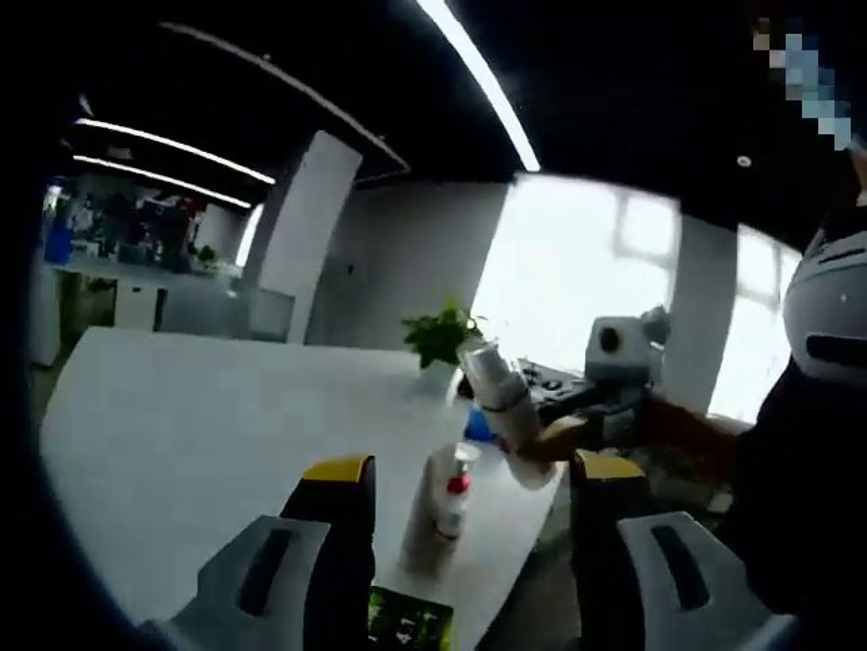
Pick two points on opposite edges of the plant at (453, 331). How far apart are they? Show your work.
Physical size ≈ 27.9 cm
Edges: (414, 349), (476, 322)
Apparent size = √((476 − 414)² + (349 − 322)²) = 68 px
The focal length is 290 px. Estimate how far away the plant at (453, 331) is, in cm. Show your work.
Distance from the camera = focal length × physical size / apparent size = 290 × 27.9 / 68 = 119.0 cm
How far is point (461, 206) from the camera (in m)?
2.721
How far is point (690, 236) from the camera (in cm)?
195.5
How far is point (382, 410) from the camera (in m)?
0.781
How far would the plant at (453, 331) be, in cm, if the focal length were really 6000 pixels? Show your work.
Distance from the camera = focal length × physical size / apparent size = 6000 × 27.9 / 68 = 2461.8 cm
